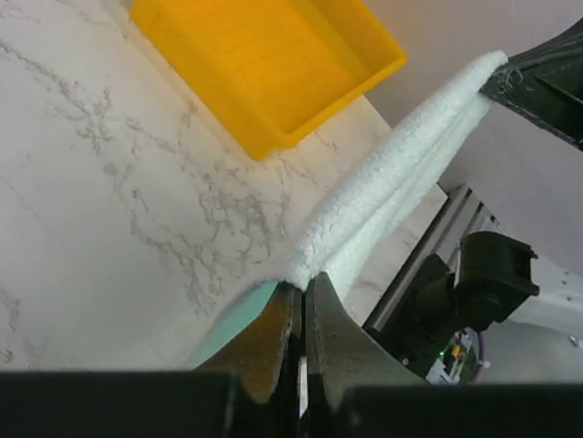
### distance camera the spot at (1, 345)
350 millimeters

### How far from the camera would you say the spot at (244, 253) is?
504 millimeters

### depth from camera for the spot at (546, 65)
294 millimeters

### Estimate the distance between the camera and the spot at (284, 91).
660 millimeters

